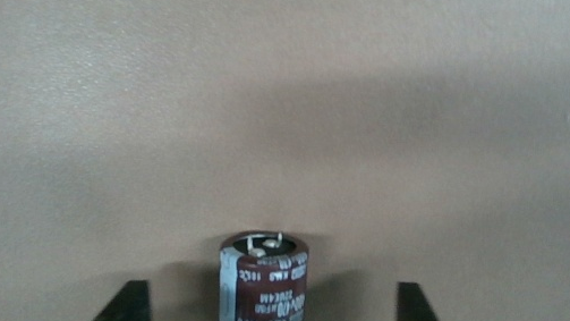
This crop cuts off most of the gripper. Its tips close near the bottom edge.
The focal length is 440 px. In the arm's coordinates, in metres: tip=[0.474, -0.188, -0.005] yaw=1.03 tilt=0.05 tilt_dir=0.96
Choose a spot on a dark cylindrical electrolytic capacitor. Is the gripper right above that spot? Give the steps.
Dark cylindrical electrolytic capacitor: at (263, 278)
Spot straight below the gripper: (272, 308)
Error right in the image ≈ -0.001 m
Error up in the image ≈ 0.024 m
Image right, in the arm's axes = (cos(yaw), sin(yaw)) = (cos(1.03), sin(1.03)) = (0.515, 0.857)
Image up, in the arm's axes = (-sin(yaw), cos(yaw)) = (-0.857, 0.515)
Move = error right · image right + error up · image up = -0.001 · (0.515, 0.857) + 0.024 · (-0.857, 0.515) = (-0.021, 0.012) m
Goal = tip + move = (0.474, -0.188) + (-0.021, 0.012) = (0.453, -0.176) m
Distance to move = √((-0.021)² + 0.012²) = 0.024 m
Lined up (within 0.02 m)? 0.024 ≥ 0.02, so no
